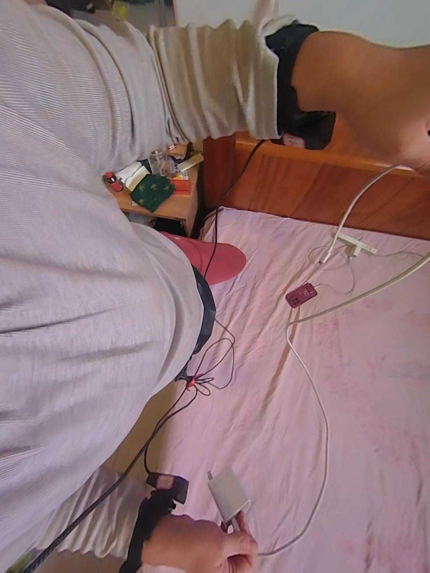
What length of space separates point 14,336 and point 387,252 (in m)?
1.43

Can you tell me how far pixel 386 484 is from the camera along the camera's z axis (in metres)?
0.83

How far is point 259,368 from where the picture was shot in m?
0.94

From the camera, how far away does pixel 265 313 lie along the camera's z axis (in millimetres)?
1011

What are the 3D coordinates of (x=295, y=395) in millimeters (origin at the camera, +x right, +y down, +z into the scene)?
(365, 494, 916)

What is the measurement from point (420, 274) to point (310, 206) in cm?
65.7

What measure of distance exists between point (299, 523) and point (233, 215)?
1.36 m

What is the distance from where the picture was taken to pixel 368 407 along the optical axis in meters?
0.90

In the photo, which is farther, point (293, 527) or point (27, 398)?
point (293, 527)

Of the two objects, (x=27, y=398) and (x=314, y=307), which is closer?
(x=27, y=398)

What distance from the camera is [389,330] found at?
3.219ft

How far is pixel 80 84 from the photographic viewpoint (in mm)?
165

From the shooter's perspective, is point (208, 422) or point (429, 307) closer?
point (208, 422)

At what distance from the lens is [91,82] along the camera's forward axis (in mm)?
173

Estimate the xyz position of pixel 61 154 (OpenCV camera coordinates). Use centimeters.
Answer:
(-11.5, -9.9, 15.1)

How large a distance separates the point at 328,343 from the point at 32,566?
1.07m

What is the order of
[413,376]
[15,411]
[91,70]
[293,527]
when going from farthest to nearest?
1. [413,376]
2. [293,527]
3. [91,70]
4. [15,411]

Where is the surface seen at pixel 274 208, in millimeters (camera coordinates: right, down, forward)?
(313, -413, 1073)

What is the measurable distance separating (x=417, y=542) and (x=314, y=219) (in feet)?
4.67

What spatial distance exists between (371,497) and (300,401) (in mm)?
445

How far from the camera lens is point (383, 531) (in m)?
0.78

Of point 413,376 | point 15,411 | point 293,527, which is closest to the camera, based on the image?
point 15,411

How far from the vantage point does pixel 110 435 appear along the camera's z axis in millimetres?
214
